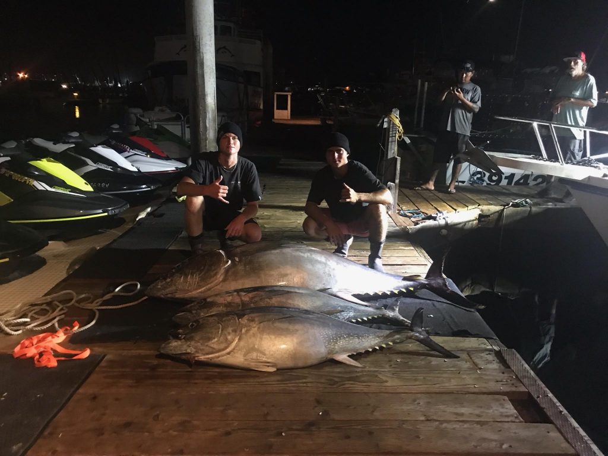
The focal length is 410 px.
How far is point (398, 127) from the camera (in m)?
5.230
